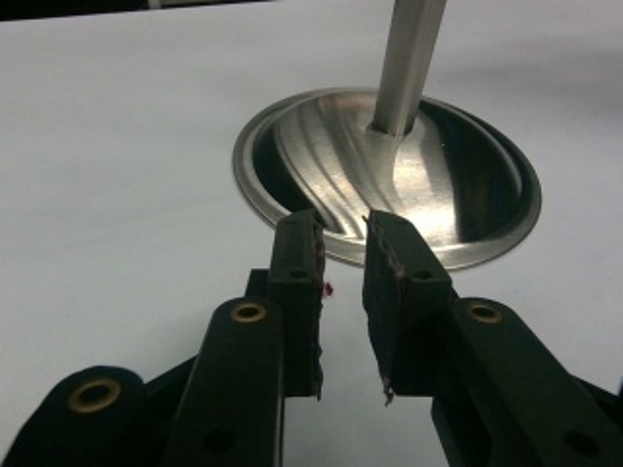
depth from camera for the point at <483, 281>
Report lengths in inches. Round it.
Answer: Approx. 6 in.
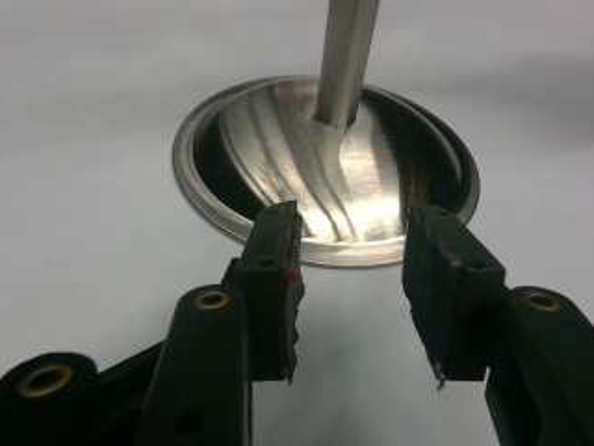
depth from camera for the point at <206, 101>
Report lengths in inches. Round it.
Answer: Approx. 9 in.
